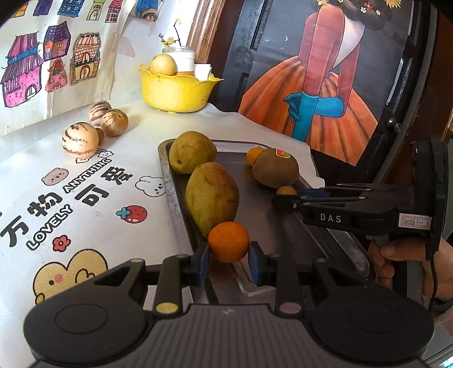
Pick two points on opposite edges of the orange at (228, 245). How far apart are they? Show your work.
Physical size ≈ 2.9 cm
Endpoints: (228, 221), (228, 262)
Size in pixels = 262 - 221 = 41 px
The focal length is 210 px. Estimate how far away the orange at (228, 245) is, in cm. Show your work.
Distance from the camera = focal length * physical size / size in pixels = 210 * 2.9 / 41 = 14.9 cm
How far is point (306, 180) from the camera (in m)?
0.341
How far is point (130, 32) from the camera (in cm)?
33.1
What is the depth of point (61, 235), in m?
0.140
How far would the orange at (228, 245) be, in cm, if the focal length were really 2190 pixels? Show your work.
Distance from the camera = focal length * physical size / size in pixels = 2190 * 2.9 / 41 = 154.9 cm
